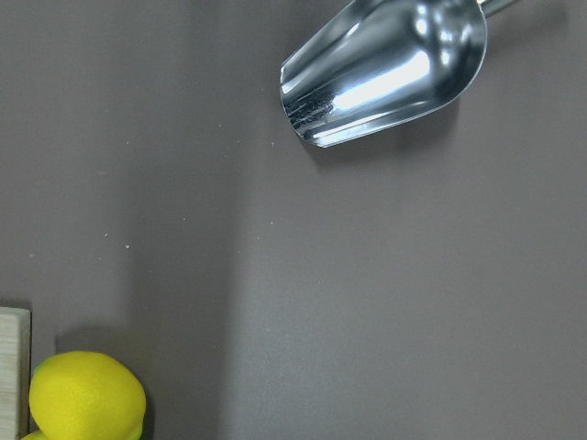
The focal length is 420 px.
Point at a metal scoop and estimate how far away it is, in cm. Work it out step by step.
Pixel: (385, 69)
Endpoints: (280, 93), (486, 27)
Apparent span = sqrt((486 - 280)**2 + (93 - 27)**2) = 216 px
Real span ~ 14.8 cm
Distance = focal length * real span / apparent span = 420 * 14.8 / 216 = 28.8 cm
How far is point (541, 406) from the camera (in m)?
0.346
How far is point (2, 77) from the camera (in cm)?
33.6
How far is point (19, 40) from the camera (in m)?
0.334
